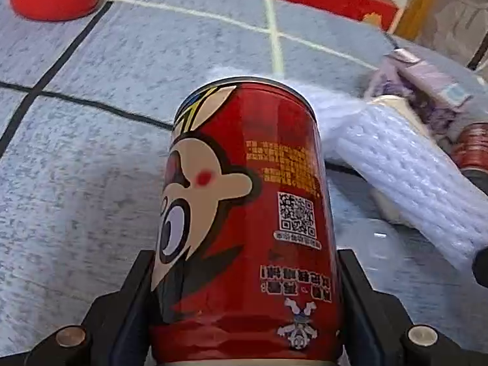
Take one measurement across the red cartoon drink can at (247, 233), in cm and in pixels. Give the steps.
Physical span ≈ 4.5 cm
Endpoints: (158, 233), (332, 233)
Span in the image = 332 - 158 = 174 px
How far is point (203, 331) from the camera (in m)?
0.078
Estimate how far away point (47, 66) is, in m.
0.238
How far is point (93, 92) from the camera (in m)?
0.231
